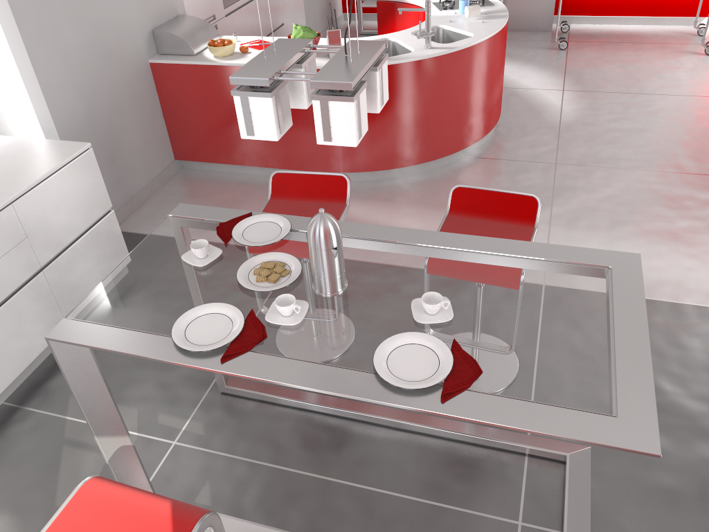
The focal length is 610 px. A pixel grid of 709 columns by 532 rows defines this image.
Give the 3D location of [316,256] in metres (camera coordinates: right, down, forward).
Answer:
(-0.11, -0.03, 1.83)

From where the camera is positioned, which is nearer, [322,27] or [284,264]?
[284,264]

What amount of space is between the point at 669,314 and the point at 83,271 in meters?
3.13

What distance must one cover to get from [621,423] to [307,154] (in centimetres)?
339

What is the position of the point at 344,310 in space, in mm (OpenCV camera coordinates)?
(-30, 135, 1850)

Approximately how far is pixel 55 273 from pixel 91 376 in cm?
137

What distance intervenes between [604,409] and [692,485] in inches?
50.1

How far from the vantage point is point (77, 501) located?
1.68 metres

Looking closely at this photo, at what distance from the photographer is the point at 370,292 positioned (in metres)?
1.91

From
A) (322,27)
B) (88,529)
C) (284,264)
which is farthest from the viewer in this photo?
(322,27)

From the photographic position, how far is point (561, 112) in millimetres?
5330

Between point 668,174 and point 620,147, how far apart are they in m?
0.50

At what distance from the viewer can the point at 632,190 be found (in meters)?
4.21

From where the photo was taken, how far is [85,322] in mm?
1886

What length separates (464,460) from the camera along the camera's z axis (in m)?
2.56

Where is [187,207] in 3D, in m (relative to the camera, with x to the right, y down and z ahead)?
(-0.66, -0.23, 2.42)

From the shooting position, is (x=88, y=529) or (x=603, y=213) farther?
(x=603, y=213)

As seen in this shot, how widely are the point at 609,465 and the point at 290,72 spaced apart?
6.67 feet

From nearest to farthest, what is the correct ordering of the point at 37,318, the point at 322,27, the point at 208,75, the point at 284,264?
the point at 284,264, the point at 37,318, the point at 208,75, the point at 322,27

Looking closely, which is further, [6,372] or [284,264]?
[6,372]

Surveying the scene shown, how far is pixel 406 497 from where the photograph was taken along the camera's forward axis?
245cm

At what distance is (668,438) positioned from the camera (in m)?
2.59

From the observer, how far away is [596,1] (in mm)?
7179
